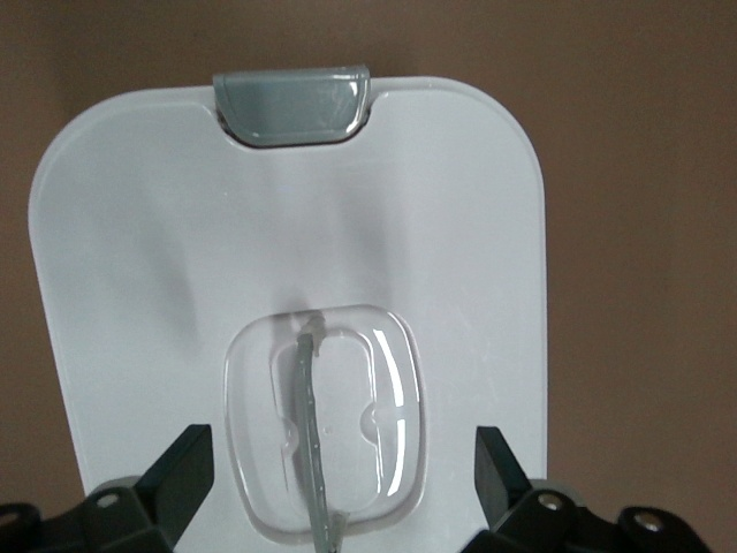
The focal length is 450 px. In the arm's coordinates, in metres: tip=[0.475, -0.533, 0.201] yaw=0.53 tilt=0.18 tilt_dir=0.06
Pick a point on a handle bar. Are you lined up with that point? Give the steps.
Handle bar: at (309, 427)
Spot straight below the gripper: (332, 391)
Error right in the image ≈ -0.012 m
Error up in the image ≈ -0.017 m
Image right, in the arm's axes = (cos(yaw), sin(yaw)) = (cos(0.53), sin(0.53)) = (0.863, 0.506)
Image up, in the arm's axes = (-sin(yaw), cos(yaw)) = (-0.506, 0.863)
Move = error right × image right + error up × image up = -0.012 × (0.863, 0.506) + (-0.017) × (-0.506, 0.863) = (-0.002, -0.021) m
Goal = tip + move = (0.475, -0.533) + (-0.002, -0.021) = (0.473, -0.554) m
Distance to move = √((-0.002)² + (-0.021)²) = 0.021 m
Lined up (within 0.02 m)? 0.021 ≥ 0.02, so no
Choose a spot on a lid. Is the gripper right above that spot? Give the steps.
Lid: at (289, 230)
Spot straight below the gripper: (332, 391)
Error right in the image ≈ -0.017 m
Error up in the image ≈ 0.078 m
Image right, in the arm's axes = (cos(yaw), sin(yaw)) = (cos(0.53), sin(0.53)) = (0.863, 0.506)
Image up, in the arm's axes = (-sin(yaw), cos(yaw)) = (-0.506, 0.863)
Move = error right × image right + error up × image up = -0.017 × (0.863, 0.506) + 0.078 × (-0.506, 0.863) = (-0.054, 0.059) m
Goal = tip + move = (0.475, -0.533) + (-0.054, 0.059) = (0.421, -0.474) m
Distance to move = √((-0.054)² + 0.059²) = 0.080 m
Lined up (within 0.02 m)? 0.080 ≥ 0.02, so no
